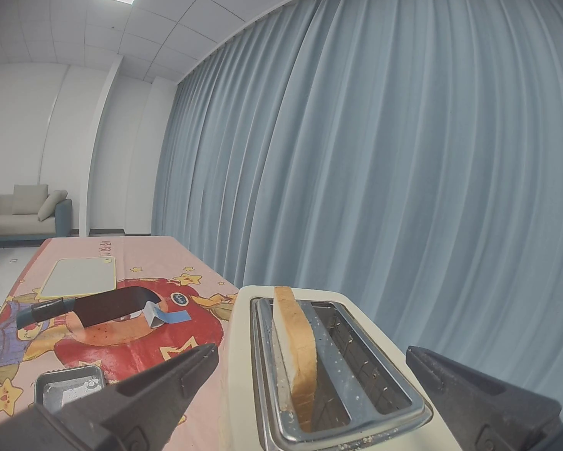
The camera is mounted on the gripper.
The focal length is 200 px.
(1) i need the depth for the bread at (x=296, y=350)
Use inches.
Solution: It's about 3.4 inches away.
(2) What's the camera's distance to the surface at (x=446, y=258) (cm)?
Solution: Looks like 55.5 centimetres.
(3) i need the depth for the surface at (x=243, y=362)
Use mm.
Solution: The depth is 102 millimetres.
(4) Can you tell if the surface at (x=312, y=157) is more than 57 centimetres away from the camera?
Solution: Yes.
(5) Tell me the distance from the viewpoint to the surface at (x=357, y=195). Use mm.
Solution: Roughly 813 millimetres.
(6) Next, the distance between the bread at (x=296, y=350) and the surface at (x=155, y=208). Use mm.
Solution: My estimate is 3899 millimetres.
